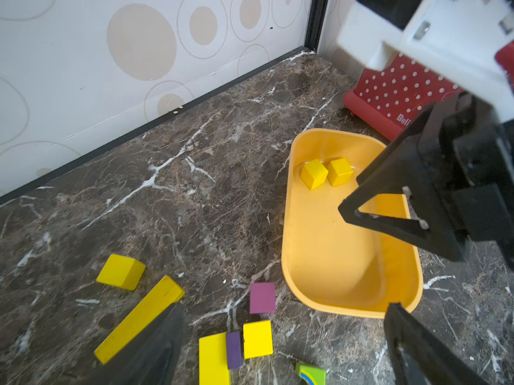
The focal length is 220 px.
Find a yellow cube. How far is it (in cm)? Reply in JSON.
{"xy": [257, 339], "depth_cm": 23.1}
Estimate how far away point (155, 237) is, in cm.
29.9
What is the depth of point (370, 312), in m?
0.222
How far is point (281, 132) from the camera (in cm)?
42.3
